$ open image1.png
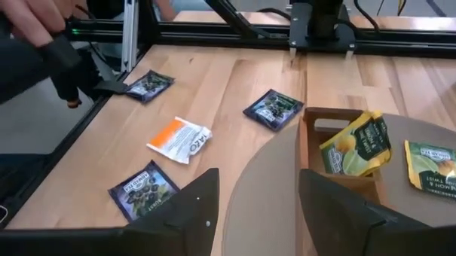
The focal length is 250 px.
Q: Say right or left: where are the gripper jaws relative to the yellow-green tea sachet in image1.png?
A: left
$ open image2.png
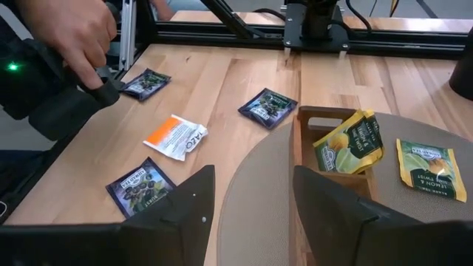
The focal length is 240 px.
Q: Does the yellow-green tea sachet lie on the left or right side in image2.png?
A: right
